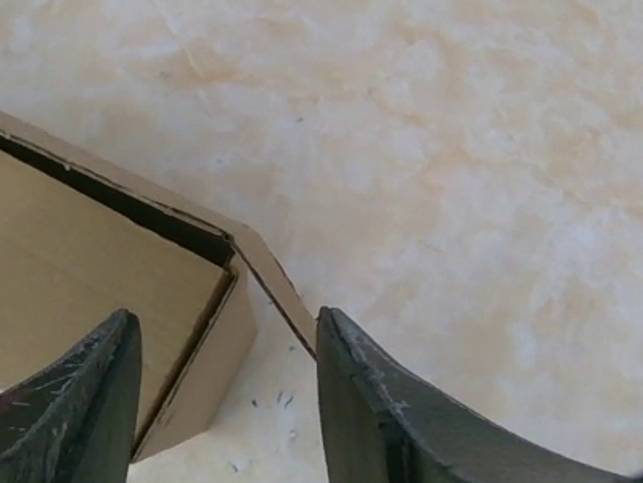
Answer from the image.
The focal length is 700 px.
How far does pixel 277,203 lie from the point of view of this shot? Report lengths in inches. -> Close to 15.8 in.
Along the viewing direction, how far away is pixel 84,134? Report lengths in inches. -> Pixel 84,134 sits about 15.8 in away.
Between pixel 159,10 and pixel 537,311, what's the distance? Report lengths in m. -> Roughly 0.288 m in a straight line.
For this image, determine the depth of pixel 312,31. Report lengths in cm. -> It's roughly 43.3 cm from the lens.
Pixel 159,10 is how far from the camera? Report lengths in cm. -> Maybe 42.8 cm.
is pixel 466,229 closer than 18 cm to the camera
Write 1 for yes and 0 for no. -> 0
